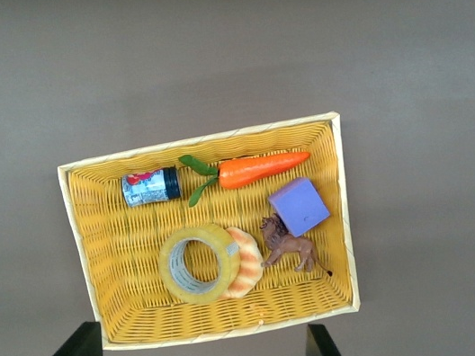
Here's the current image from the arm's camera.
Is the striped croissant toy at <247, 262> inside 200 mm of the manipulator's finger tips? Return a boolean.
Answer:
False
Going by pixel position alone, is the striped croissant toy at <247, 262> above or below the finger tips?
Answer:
Above
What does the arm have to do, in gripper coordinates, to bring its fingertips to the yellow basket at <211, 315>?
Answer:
Left 15 mm, down 154 mm and forward 364 mm
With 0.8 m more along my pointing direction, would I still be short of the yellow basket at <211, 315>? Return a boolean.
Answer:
False
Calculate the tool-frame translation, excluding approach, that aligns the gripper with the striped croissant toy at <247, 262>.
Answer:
Right 40 mm and down 68 mm
